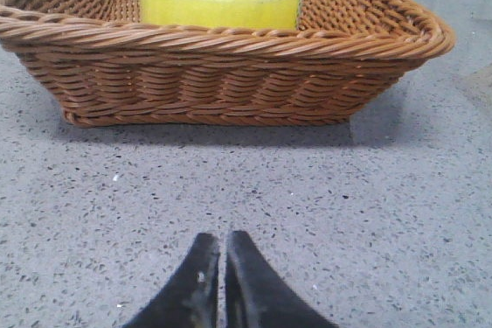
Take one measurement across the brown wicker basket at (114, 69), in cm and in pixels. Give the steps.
Physical size ≈ 21.2 cm
Edges: (4, 47), (451, 47)
Size in pixels = 451 − 4 = 447 px
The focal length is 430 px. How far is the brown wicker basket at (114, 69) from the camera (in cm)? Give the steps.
Distance = focal length × physical size / size in pixels = 430 × 21.2 / 447 = 20.4 cm
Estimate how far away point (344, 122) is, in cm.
27.6
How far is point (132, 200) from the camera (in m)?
0.20
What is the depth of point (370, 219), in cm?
20.1
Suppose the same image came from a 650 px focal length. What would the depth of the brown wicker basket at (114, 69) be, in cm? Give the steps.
Distance = focal length × physical size / size in pixels = 650 × 21.2 / 447 = 30.8 cm
